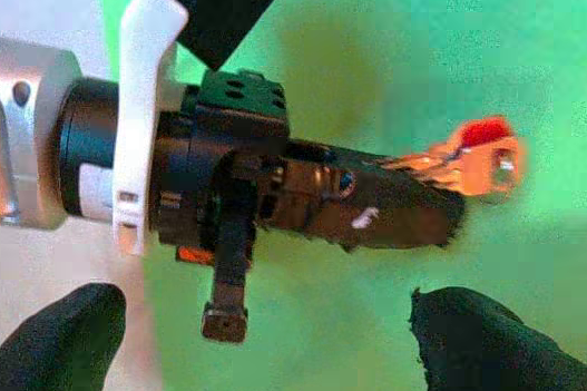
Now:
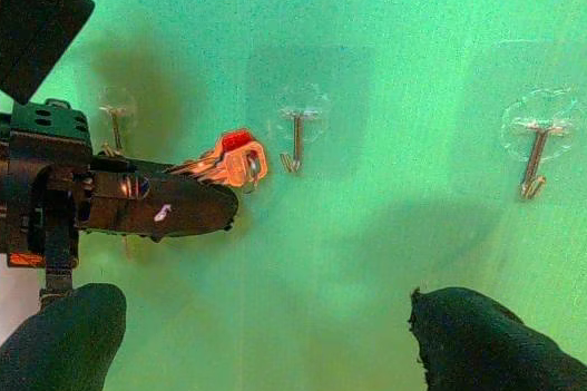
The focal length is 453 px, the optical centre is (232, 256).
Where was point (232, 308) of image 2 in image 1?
[364, 363]
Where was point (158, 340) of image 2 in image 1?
[275, 388]
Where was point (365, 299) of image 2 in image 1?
hidden
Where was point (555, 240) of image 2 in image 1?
out of view
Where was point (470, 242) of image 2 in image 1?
out of view
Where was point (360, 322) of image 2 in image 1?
out of view
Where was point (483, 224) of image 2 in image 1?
out of view
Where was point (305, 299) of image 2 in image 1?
hidden
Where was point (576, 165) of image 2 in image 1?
out of view
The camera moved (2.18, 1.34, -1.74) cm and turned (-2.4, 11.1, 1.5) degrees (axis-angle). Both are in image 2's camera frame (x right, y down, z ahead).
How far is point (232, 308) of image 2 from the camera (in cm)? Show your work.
In image 1: (364, 363)
Lens distortion: small
With the camera's turn undone = (364, 363) rotated by (2.4, -11.1, -1.5) degrees = (274, 337)
Parallax in x = 274 - 232 = 42 px
Pixels from centre = 274 - 232 = 42 px
Depth = (focal length * move right - pixels from centre * move ahead) / parallax = (453 * 2.18 - 42 * (-1.74)) / 42 = (987.54 - (-73.08)) / 42 = 1060.62 / 42 = 25.3 cm
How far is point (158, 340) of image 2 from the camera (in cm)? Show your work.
In image 1: (275, 388)
Lens distortion: small
With the camera's turn undone = (275, 388) rotated by (2.4, -11.1, -1.5) degrees = (190, 368)
Parallax in x = 190 - 158 = 32 px
Pixels from centre = 190 - 232 = -42 px
Depth = (focal length * move right - pixels from centre * move ahead) / parallax = (453 * 2.18 - (-42) * (-1.74)) / 32 = (987.54 - 73.08) / 32 = 914.46 / 32 = 28.6 cm
